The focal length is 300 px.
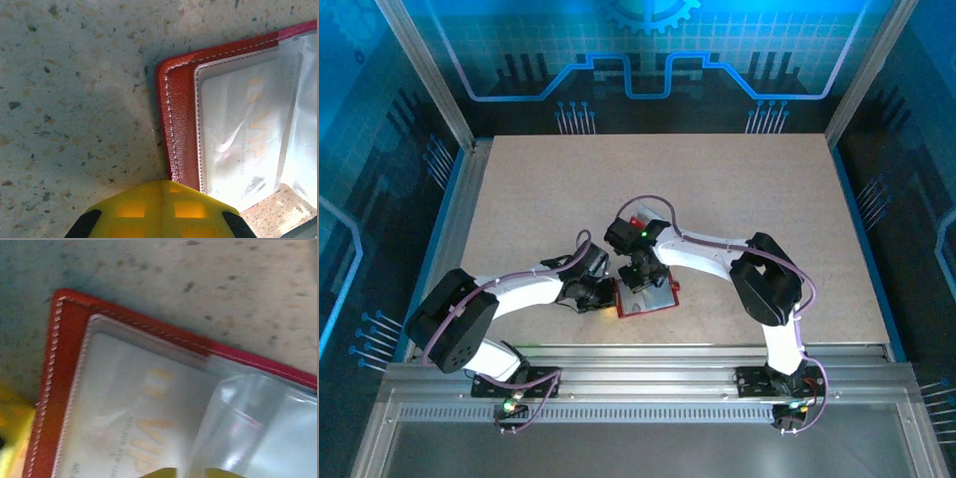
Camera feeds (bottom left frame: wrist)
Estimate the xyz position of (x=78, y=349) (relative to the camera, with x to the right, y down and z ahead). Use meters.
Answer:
(-0.030, -0.003, 0.116)

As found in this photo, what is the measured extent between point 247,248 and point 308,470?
8.4cm

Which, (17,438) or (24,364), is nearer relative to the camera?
(17,438)

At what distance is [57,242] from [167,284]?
4.1 cm

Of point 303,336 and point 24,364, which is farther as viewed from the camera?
point 24,364

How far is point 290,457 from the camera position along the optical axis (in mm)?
106

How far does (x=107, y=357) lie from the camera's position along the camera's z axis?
117 millimetres

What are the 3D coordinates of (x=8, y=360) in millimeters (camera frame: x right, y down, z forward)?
(-61, 1, 127)

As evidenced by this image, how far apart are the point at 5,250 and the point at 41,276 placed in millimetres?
15

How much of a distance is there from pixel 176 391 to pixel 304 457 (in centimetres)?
5.4

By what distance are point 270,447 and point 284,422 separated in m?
0.011

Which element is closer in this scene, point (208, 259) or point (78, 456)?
point (208, 259)

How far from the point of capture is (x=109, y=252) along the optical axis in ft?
0.349

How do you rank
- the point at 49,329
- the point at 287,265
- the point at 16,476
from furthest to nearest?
the point at 16,476
the point at 49,329
the point at 287,265

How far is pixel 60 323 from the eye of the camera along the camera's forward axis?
0.115 meters

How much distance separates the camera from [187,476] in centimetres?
11.7

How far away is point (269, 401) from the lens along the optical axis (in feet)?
0.339

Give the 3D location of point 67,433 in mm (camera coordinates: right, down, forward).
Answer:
(-38, 31, 128)

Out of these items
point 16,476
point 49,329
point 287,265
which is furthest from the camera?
point 16,476

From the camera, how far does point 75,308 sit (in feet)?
0.370

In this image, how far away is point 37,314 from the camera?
0.118m

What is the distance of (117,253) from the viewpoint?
0.106 metres

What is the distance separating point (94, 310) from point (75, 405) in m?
0.041
